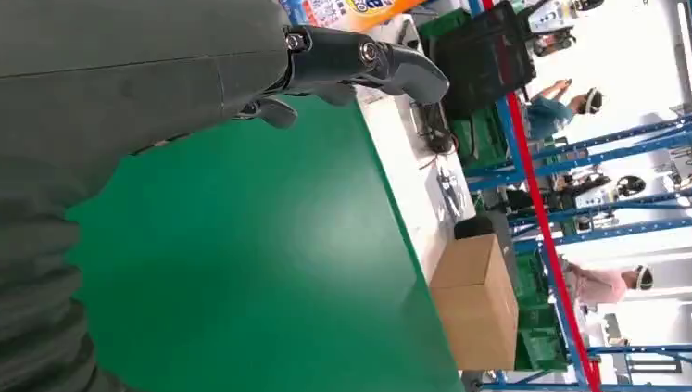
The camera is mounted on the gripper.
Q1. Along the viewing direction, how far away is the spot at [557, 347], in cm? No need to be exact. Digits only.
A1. 243

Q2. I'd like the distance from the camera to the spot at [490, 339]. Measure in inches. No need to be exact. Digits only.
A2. 30

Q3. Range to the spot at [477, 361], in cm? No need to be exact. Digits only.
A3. 80

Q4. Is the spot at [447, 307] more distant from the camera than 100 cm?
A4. No

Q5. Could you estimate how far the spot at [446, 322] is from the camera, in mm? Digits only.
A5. 794

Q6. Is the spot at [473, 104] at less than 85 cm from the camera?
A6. No

